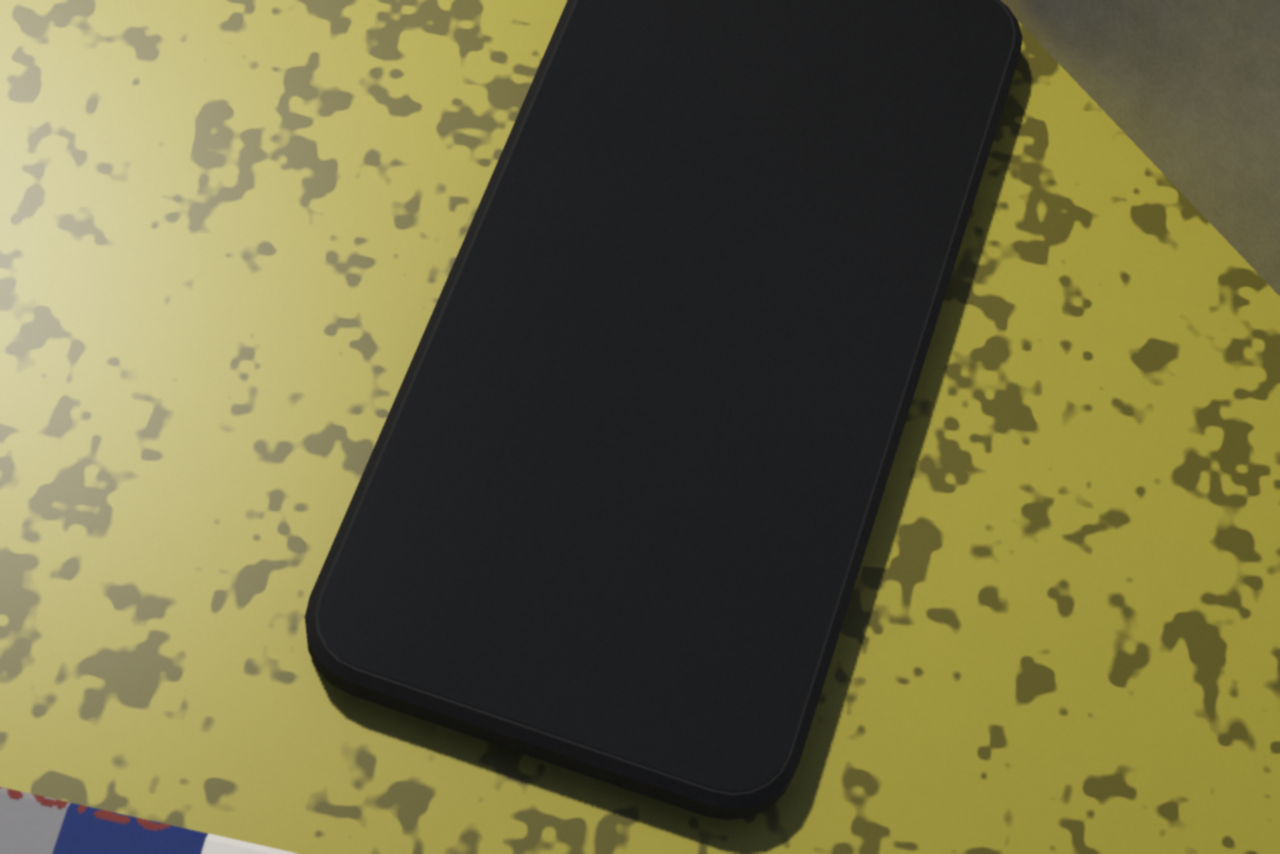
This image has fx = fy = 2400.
Say the depth of the spot at (686,361). [centimetres] Round it. Spell it out. Answer: Thirty-seven centimetres.
how far apart the phone at (669,388) and the spot at (322,442)
[centimetres] Round it. Spell it out. Answer: Five centimetres.
What depth would a depth sensor at the camera report for the phone at (669,388) in centimetres? Round it. Spell it out. Answer: Thirty-seven centimetres.
If I'm looking through this camera, how far away is the spot at (819,416) in centimetres? Round it. Spell it out. Answer: Thirty-seven centimetres.
please estimate depth for the spot at (25,209)
[centimetres] Round it. Spell it out. Answer: Thirty-eight centimetres.
So how far away from us is the spot at (322,442) in this picture in centimetres? Round it. Spell it out. Answer: Thirty-seven centimetres.
The spot at (731,138) is how far from the camera in centimetres? Round it. Spell it out. Answer: Thirty-nine centimetres.
